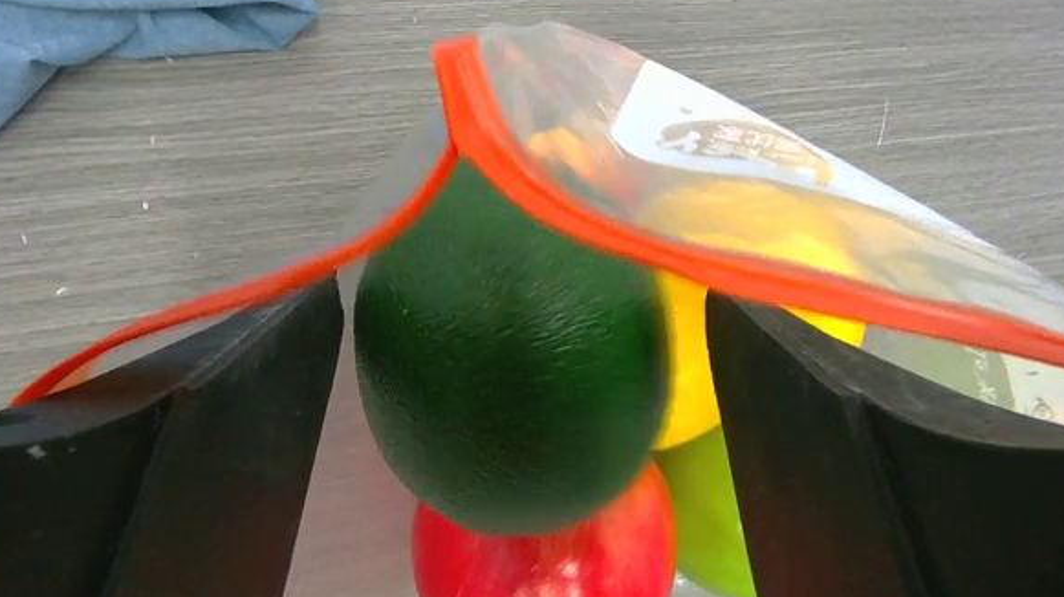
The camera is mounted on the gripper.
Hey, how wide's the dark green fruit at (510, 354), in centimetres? Approximately 6.9cm.
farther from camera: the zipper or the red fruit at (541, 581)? The red fruit.
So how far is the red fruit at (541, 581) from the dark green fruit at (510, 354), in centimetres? Approximately 8.0cm.
